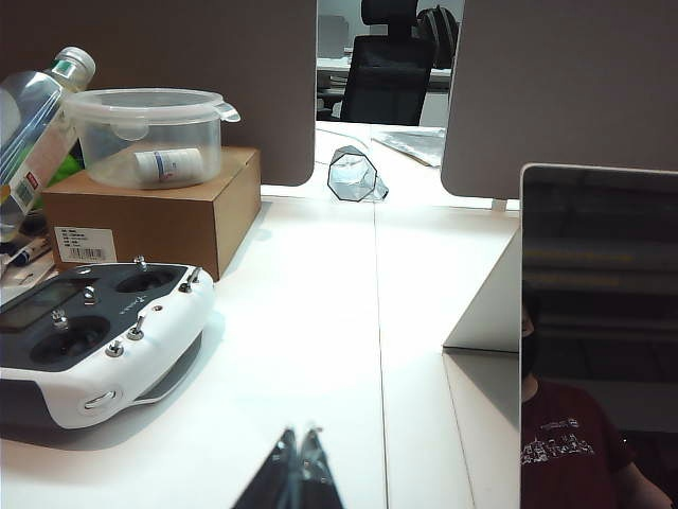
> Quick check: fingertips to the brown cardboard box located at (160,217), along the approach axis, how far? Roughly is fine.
35 centimeters
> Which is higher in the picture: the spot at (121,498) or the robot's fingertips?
the robot's fingertips
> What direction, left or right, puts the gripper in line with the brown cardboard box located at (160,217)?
left
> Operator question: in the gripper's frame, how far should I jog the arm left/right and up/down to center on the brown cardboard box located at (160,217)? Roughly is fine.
left 19 centimeters, down 9 centimeters
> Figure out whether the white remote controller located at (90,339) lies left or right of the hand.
left
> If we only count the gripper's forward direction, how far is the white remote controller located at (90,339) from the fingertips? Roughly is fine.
16 centimeters
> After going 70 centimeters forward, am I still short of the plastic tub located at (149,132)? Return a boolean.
false
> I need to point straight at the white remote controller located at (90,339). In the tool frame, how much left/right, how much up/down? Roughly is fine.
left 16 centimeters, down 10 centimeters
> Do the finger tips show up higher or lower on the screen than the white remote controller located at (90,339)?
lower
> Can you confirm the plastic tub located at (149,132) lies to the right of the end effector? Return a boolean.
false
